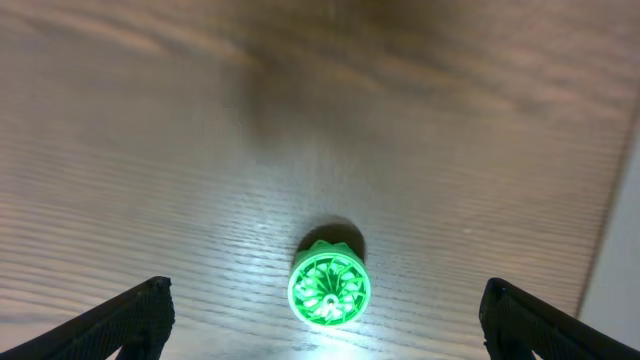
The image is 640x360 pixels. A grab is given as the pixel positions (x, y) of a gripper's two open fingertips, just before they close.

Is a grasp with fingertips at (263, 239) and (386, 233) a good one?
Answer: No

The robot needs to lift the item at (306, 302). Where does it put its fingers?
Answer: [[274, 284], [382, 268]]

